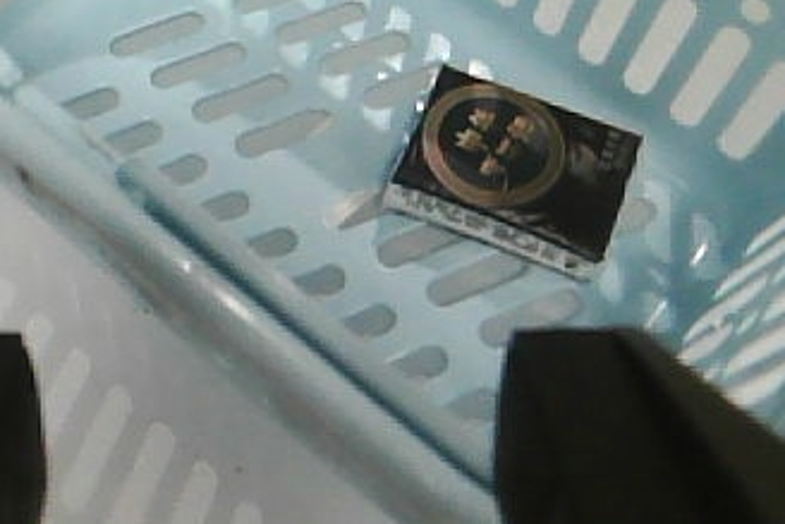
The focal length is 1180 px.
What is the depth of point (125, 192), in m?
0.228
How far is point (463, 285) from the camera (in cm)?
40.5
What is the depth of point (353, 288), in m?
0.404
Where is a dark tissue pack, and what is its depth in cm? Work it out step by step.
Pixel: (513, 171)
Edge pixels: (413, 134), (618, 209)
Size in the image = √((618 − 413)² + (209 − 134)²) = 218 px
Real size ≈ 7.1 cm
Depth = focal length × real size ÷ size in the image = 1180 × 7.1 ÷ 218 = 38.4 cm
